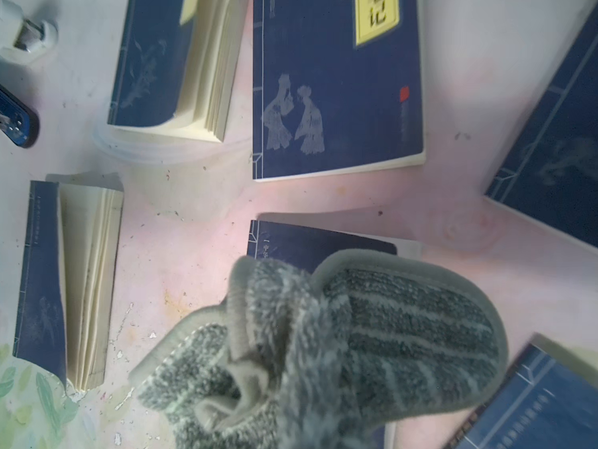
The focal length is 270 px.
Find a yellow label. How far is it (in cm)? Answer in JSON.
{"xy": [376, 10], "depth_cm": 17.6}
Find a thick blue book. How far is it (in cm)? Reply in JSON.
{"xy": [597, 174], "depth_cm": 15.1}
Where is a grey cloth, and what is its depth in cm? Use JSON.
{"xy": [283, 401], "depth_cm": 6.4}
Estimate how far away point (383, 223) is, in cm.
19.4
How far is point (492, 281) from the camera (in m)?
0.172
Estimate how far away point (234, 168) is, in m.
0.235
